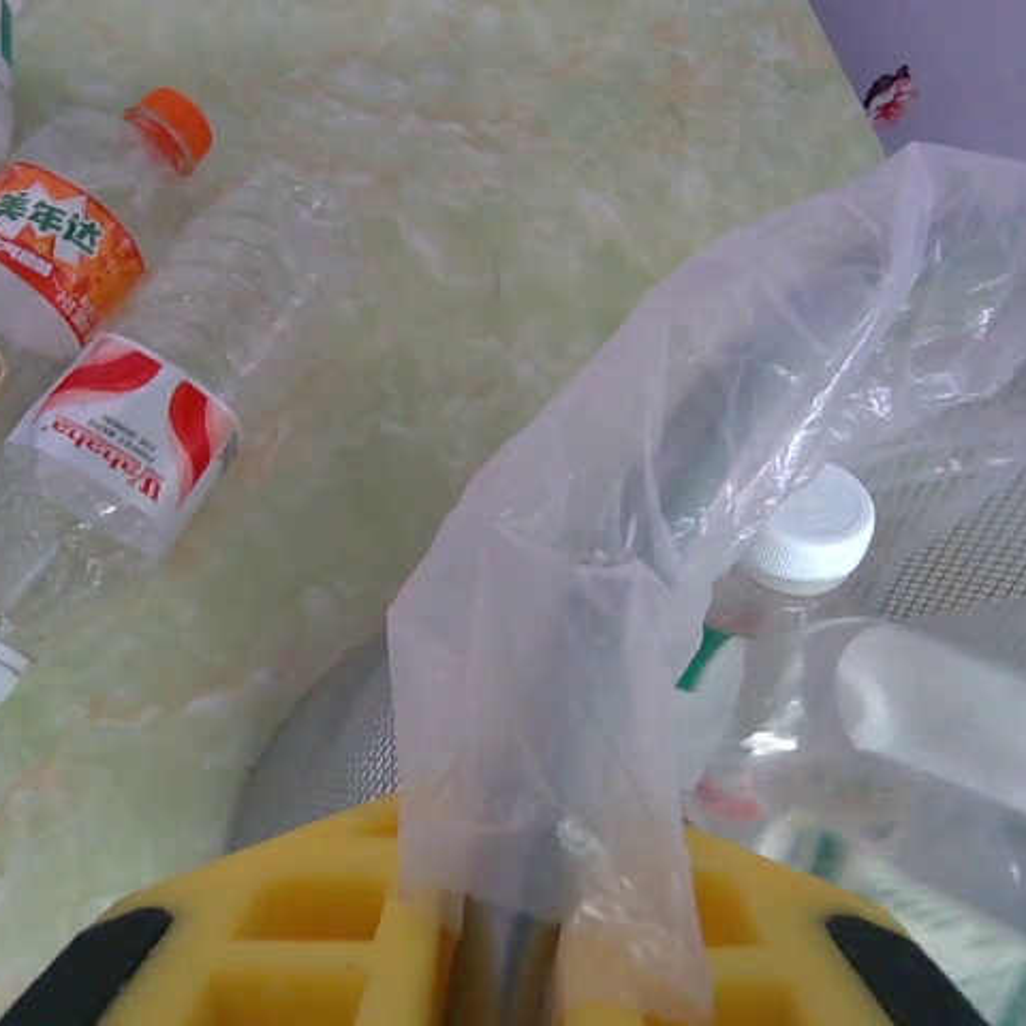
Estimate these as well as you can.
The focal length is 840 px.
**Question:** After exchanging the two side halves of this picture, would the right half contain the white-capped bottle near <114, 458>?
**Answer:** yes

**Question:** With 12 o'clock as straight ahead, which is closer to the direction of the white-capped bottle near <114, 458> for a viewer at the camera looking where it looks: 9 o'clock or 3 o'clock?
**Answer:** 9 o'clock

